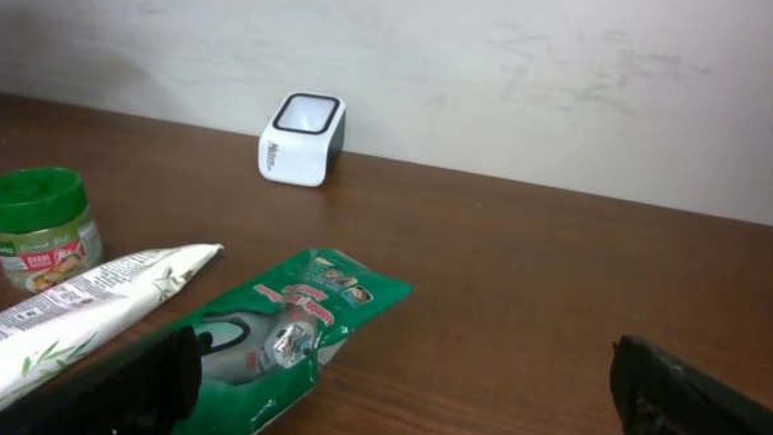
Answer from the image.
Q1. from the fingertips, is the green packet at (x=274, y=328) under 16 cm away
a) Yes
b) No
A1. b

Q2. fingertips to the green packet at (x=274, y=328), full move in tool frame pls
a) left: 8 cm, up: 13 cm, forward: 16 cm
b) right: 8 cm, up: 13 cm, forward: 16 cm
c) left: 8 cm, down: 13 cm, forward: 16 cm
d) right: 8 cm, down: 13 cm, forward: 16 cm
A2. c

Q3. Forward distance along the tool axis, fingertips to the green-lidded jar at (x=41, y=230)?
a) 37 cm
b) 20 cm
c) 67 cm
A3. b

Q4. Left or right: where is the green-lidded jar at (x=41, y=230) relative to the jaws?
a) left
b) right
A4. a

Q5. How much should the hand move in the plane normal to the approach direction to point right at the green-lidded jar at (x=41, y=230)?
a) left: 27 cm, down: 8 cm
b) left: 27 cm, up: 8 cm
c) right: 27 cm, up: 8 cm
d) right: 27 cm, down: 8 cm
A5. a

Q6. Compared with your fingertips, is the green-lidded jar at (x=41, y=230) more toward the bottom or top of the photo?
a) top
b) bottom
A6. a

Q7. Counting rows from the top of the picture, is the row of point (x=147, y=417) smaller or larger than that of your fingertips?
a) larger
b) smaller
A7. a

